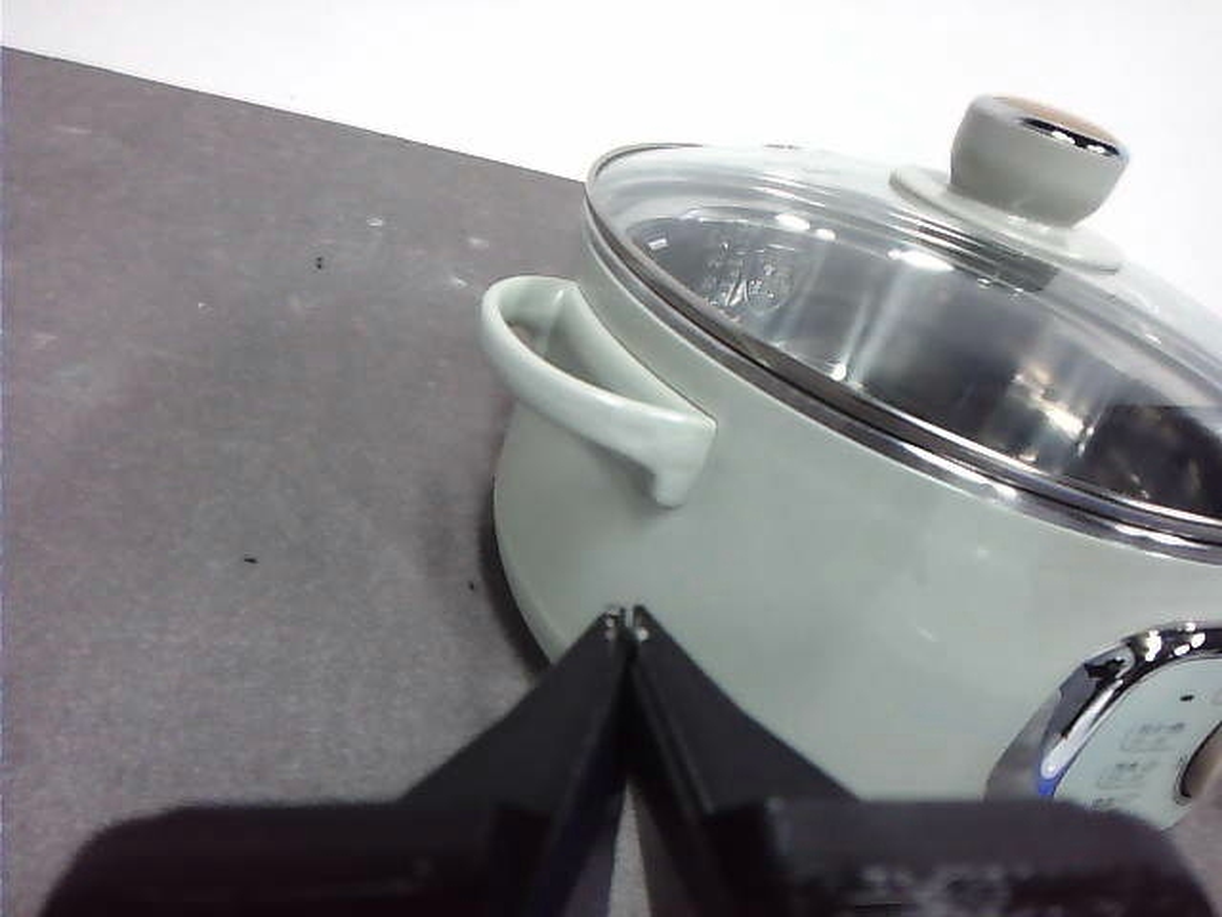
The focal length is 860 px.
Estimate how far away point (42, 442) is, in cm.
30.6
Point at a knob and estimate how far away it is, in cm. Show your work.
Location: (1028, 161)
Edge pixels: (957, 133), (1109, 189)
Size in the image = sqrt((1109 - 957)^2 + (189 - 133)^2) = 162 px
Physical size ≈ 4.3 cm
Distance = focal length * physical size / size in the image = 860 * 4.3 / 162 = 22.8 cm
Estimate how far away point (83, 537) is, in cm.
27.6
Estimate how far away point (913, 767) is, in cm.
20.8
